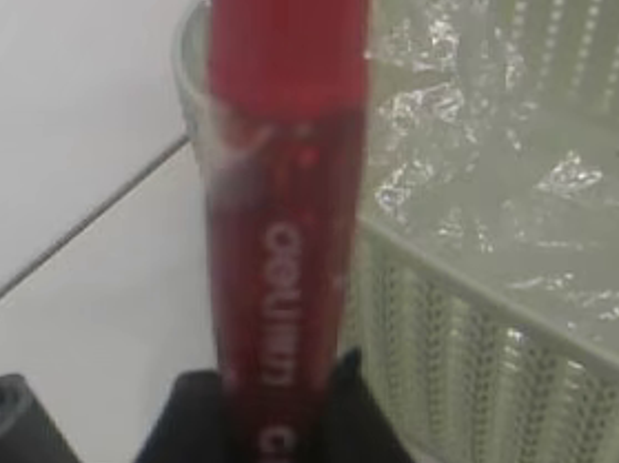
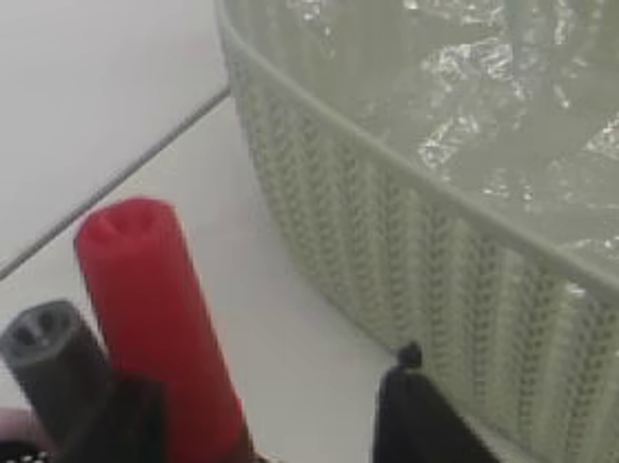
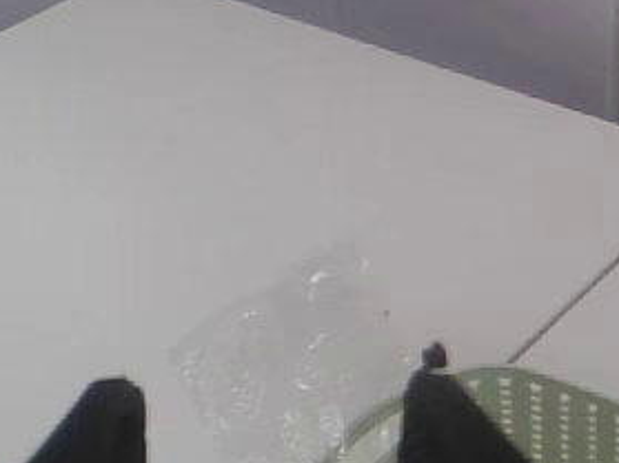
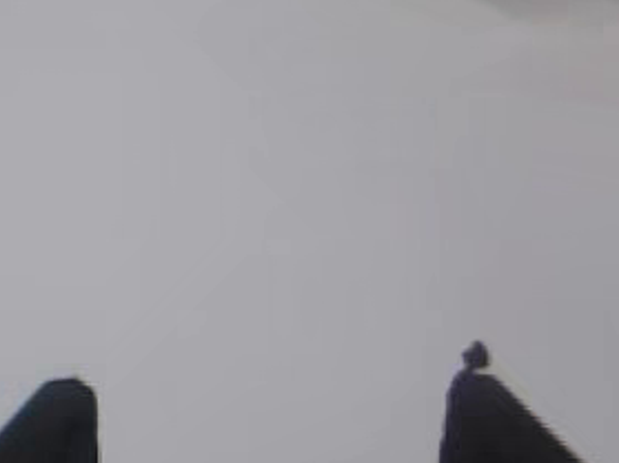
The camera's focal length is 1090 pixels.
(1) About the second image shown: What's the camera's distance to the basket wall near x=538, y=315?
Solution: 0.205m.
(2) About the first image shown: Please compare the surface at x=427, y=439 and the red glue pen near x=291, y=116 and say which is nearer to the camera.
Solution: The red glue pen near x=291, y=116.
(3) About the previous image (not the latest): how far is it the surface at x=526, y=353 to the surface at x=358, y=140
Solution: 0.229m.
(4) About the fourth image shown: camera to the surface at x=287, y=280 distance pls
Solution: 0.419m.
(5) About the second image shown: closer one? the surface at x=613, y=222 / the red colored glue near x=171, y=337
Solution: The red colored glue near x=171, y=337.
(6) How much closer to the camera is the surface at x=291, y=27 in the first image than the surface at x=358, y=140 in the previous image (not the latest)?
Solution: 0.663m.
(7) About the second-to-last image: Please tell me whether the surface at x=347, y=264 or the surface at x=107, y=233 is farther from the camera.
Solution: The surface at x=107, y=233.
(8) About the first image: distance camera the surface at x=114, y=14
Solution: 0.397m.
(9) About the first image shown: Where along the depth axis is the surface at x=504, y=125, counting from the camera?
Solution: 0.315m.
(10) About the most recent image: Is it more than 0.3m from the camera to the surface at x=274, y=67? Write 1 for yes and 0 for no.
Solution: 1
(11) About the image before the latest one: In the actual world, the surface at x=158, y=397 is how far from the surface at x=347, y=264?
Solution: 0.226m.
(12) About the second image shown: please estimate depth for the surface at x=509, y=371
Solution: 0.229m.
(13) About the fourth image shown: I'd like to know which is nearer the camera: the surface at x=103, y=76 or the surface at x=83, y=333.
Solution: The surface at x=83, y=333.
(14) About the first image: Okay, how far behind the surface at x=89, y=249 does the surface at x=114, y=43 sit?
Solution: 0.061m.
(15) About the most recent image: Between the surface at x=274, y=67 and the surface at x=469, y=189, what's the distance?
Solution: 0.102m.
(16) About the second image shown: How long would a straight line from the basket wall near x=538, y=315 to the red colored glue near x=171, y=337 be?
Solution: 0.109m.
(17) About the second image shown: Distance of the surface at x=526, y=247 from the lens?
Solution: 0.193m.
